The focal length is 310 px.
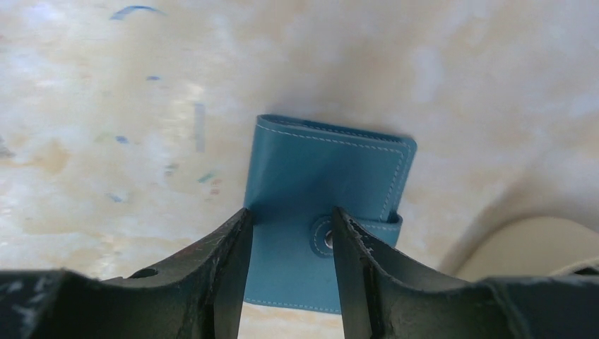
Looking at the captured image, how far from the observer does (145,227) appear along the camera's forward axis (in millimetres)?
169

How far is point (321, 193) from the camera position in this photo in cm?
14.9

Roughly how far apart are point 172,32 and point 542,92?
176mm

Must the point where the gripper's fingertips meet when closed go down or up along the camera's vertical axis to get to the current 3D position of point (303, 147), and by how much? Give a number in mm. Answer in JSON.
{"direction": "up", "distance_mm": 32}

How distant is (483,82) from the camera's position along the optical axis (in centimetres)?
14.5

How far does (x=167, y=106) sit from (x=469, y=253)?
188 millimetres

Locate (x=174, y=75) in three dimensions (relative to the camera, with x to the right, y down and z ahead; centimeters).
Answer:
(-5.7, -4.4, 13.8)

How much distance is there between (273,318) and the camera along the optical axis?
199mm

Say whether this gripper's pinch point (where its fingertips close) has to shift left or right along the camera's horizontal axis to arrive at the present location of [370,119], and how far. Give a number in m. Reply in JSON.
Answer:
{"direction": "right", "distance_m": 0.039}

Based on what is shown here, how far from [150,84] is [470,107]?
0.153m

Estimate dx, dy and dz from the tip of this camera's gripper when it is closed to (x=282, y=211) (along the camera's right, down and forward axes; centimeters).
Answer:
(-0.4, -0.1, 0.2)

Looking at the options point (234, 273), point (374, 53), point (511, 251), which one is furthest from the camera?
point (511, 251)

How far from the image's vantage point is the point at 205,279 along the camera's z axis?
0.072 metres

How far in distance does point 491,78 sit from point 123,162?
0.608 ft

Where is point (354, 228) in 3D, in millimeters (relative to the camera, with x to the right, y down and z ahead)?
(21, 21, 114)

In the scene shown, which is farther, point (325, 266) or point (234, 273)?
point (325, 266)

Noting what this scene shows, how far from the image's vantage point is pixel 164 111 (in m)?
0.144

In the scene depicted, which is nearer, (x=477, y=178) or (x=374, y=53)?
(x=374, y=53)

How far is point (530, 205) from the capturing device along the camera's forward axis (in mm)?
173

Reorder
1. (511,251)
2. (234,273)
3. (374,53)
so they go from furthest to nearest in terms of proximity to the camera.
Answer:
(511,251) > (374,53) > (234,273)

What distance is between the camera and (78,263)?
17.6cm

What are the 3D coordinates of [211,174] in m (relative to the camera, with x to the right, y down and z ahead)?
(-0.046, 0.002, 0.158)

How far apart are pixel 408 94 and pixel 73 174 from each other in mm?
173

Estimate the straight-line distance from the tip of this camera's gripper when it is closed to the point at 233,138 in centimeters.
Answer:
4.7

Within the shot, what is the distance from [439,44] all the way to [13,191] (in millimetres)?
224

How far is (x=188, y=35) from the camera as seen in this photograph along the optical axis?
13.2 cm
